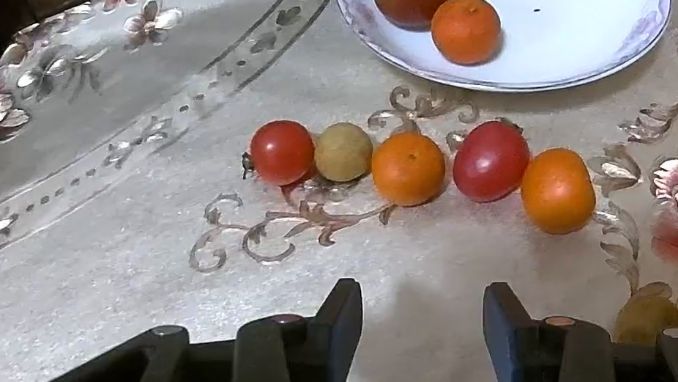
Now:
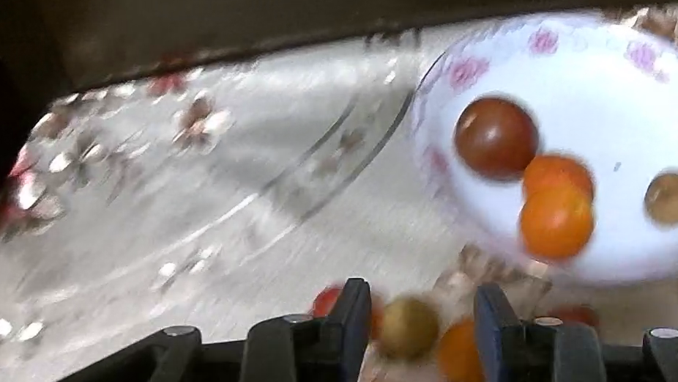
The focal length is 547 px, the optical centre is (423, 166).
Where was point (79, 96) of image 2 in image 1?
[40, 23]
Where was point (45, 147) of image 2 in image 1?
[11, 70]
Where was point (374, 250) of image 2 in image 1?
[310, 100]
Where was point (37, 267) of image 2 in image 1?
[7, 169]
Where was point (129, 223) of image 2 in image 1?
[89, 115]
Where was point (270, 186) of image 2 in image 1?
[215, 63]
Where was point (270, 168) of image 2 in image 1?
[215, 49]
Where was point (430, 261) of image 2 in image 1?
[361, 102]
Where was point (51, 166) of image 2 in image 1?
[18, 83]
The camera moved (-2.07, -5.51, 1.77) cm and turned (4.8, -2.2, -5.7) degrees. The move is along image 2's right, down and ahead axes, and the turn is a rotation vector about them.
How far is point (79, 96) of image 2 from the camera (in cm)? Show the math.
Same point in image 1: (40, 23)
Lens distortion: too large to triangulate
Depth ≈ 31.4 cm
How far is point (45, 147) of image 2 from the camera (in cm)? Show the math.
Same point in image 1: (11, 70)
Lens distortion: too large to triangulate
Depth ≈ 29.1 cm
